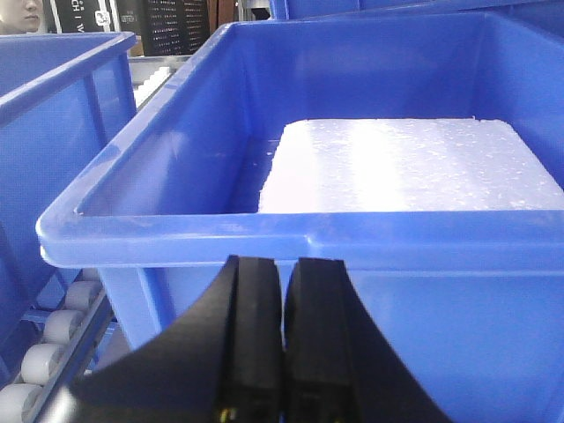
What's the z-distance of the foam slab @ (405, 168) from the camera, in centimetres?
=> roughly 39.2cm
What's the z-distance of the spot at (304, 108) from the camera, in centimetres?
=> roughly 61.8cm
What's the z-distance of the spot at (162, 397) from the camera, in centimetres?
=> roughly 6.1cm
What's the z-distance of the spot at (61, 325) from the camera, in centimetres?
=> roughly 36.2cm
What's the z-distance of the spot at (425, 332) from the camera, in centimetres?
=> roughly 20.5cm
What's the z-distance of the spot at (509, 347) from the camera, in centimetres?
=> roughly 20.8cm
